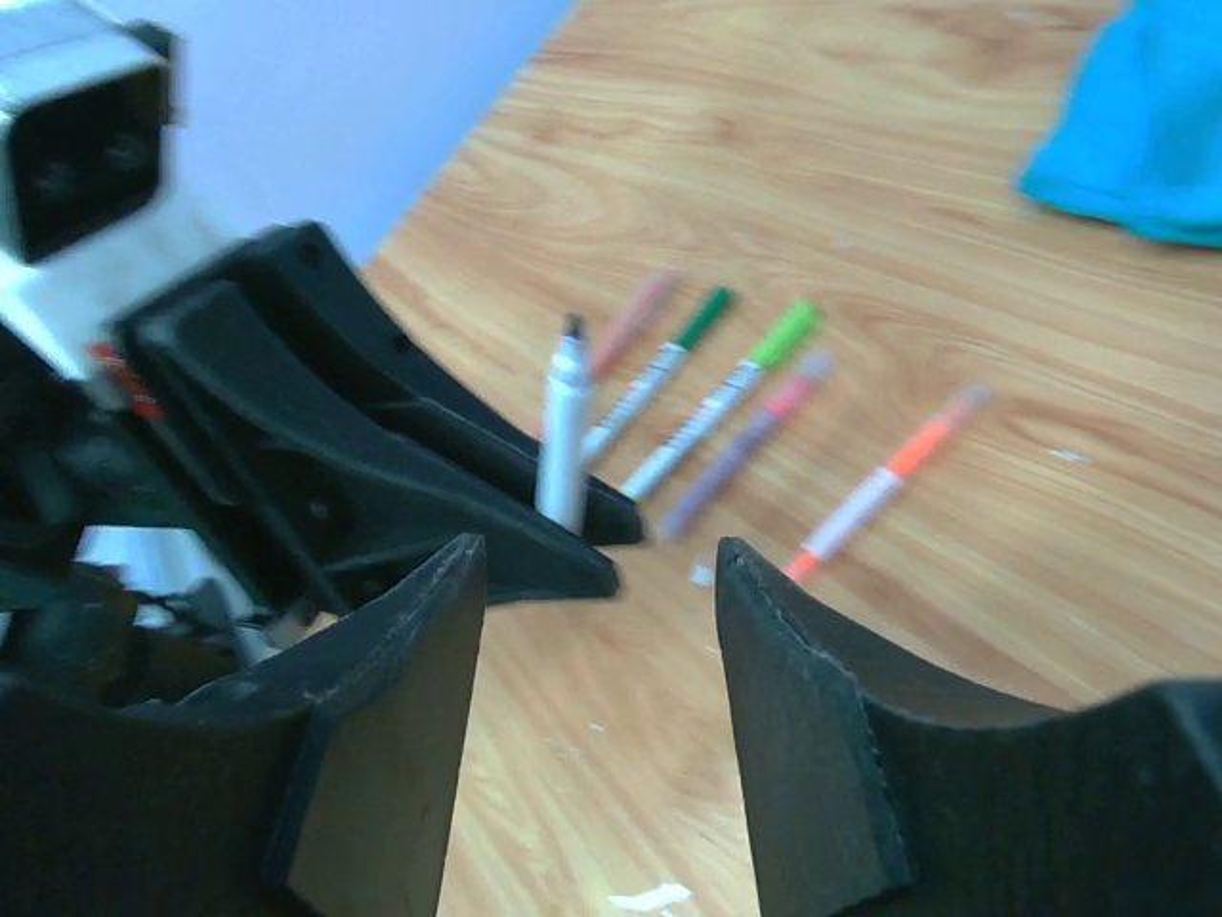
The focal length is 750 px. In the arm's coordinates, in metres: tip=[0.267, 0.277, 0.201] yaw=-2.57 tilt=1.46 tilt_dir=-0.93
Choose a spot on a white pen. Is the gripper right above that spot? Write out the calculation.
White pen: pixel (562, 482)
Going straight down, the gripper lands at: (836, 736)
Gap right in the image ≈ -0.012 m
Gap up in the image ≈ 0.026 m
Image right, in the arm's axes = (cos(yaw), sin(yaw)) = (cos(-2.57), sin(-2.57)) = (-0.841, -0.541)
Image up, in the arm's axes = (-sin(yaw), cos(yaw)) = (0.541, -0.841)
Move = gap right · image right + gap up · image up = -0.012 · (-0.841, -0.541) + 0.026 · (0.541, -0.841) = (0.024, -0.015) m
New position = tip + move = (0.267, 0.277) + (0.024, -0.015) = (0.291, 0.262) m
Length of the move = √(0.024² + (-0.015)²) = 0.028 m
Lined up (within 0.02 m)? 0.028 ≥ 0.02, so no
